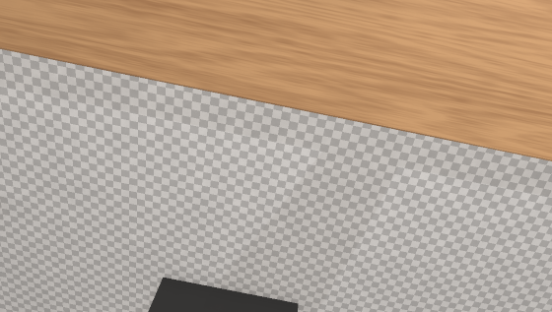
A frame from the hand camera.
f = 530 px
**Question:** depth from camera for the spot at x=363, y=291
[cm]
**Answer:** 166 centimeters

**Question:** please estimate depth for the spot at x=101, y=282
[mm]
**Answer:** 1777 millimeters

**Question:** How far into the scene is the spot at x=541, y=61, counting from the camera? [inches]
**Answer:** 13 inches

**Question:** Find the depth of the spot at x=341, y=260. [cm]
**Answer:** 160 centimeters

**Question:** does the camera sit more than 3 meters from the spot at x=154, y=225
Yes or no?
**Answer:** No

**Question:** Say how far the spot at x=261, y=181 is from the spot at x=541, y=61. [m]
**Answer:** 1.19 meters

